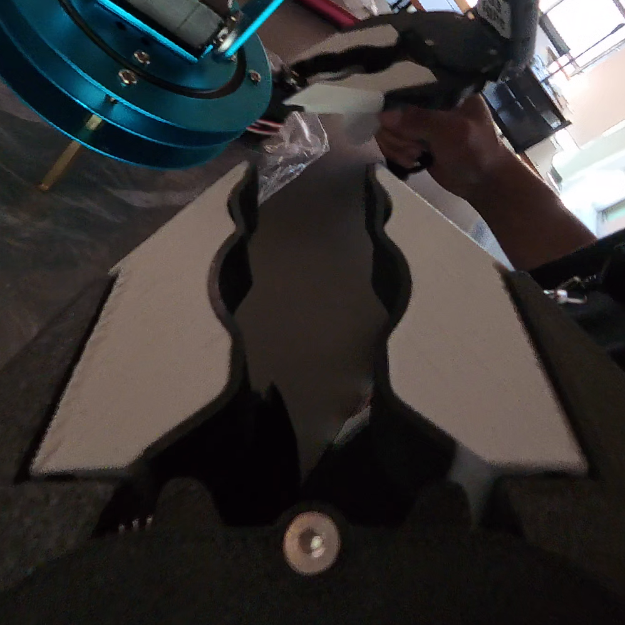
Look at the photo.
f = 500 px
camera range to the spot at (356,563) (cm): 5.6
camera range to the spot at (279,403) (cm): 26.4
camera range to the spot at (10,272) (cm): 19.3
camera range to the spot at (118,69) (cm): 16.4
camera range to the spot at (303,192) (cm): 34.2
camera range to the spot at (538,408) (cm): 7.3
